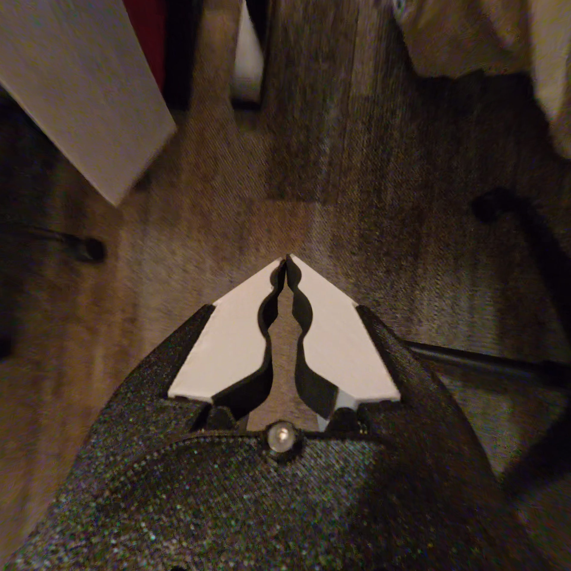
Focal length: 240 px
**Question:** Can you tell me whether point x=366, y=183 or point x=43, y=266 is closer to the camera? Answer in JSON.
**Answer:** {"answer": "point x=366, y=183"}

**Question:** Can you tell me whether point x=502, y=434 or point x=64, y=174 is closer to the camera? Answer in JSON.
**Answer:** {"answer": "point x=502, y=434"}

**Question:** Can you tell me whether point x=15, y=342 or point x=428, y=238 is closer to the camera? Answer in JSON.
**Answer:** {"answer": "point x=428, y=238"}

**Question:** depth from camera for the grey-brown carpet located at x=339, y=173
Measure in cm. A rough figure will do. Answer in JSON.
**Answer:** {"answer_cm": 60}

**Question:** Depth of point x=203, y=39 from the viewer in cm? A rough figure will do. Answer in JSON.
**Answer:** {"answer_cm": 64}

